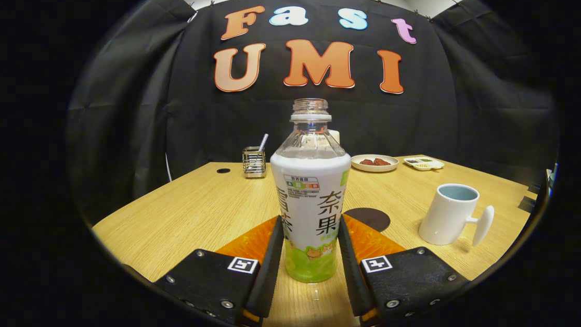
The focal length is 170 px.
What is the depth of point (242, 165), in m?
0.638
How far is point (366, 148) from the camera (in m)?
0.794
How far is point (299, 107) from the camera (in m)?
0.111
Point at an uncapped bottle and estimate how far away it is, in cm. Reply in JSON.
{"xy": [311, 197], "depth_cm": 10.0}
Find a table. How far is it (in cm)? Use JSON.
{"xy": [182, 212], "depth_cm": 23.9}
